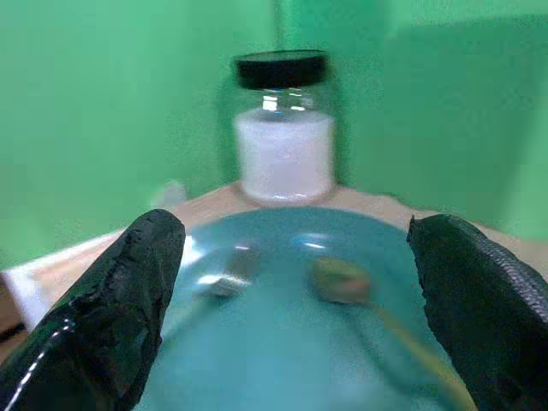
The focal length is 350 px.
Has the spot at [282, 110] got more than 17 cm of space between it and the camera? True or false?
True.
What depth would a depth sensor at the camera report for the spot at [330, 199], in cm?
Around 38.4 cm.
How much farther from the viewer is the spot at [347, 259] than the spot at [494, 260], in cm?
Around 19.3 cm.
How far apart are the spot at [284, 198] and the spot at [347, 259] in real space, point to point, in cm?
Around 11.8 cm.
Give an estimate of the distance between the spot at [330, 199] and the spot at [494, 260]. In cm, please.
Around 31.5 cm.
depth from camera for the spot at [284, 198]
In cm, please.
Around 36.1 cm.
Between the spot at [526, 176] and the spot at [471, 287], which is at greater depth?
The spot at [526, 176].
